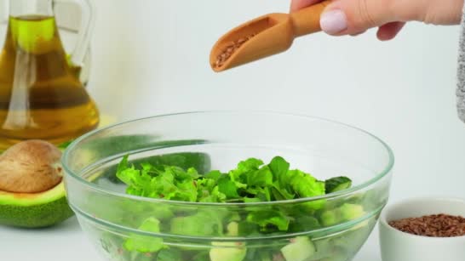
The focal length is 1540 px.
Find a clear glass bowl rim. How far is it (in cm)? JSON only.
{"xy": [215, 204], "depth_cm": 89.2}
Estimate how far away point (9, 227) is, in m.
1.104
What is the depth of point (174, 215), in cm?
90.5
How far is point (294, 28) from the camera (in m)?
0.969
